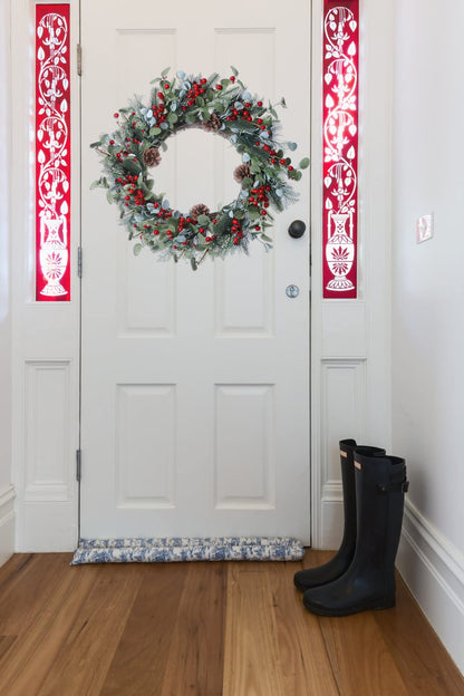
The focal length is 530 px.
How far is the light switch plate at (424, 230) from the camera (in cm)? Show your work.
Edge pixels: (425, 214), (424, 242)
True size ~ 8.0 cm
Size in the image = sqrt((425 - 424)**2 + (242 - 214)**2) = 28 px
Distance from the camera = focal length * true size / size in the image = 530 * 8.0 / 28 = 151.4 cm
